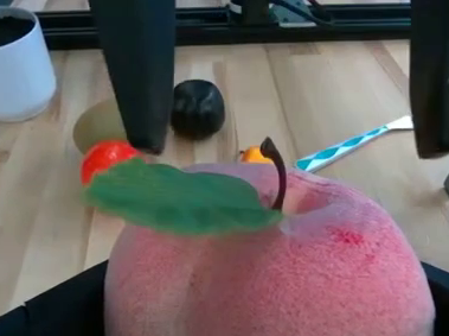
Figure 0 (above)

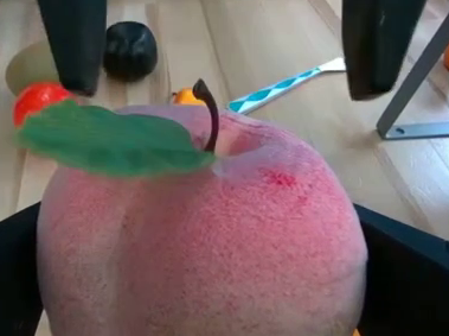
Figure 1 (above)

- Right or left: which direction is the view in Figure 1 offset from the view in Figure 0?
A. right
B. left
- A.
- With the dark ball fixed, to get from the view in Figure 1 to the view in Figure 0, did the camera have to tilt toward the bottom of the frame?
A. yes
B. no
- B.
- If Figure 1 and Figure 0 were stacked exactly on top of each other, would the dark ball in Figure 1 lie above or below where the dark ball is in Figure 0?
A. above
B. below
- A.
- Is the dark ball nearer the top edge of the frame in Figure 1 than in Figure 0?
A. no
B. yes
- B.
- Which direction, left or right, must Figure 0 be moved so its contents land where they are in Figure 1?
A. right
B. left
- B.
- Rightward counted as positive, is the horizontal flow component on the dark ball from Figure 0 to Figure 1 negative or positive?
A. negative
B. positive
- A.
